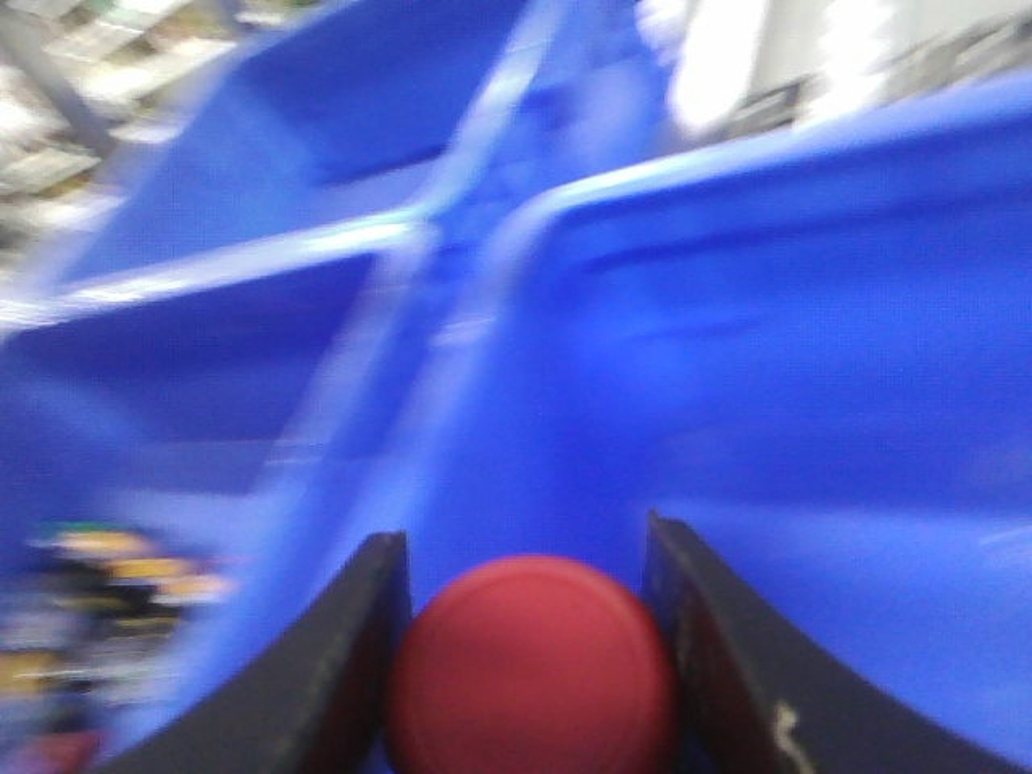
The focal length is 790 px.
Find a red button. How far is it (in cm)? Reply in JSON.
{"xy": [536, 669], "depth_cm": 9.1}
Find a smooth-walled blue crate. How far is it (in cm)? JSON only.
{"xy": [761, 339], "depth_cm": 32.7}
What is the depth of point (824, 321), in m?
0.308
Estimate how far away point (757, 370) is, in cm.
34.3
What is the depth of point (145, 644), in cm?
46.1
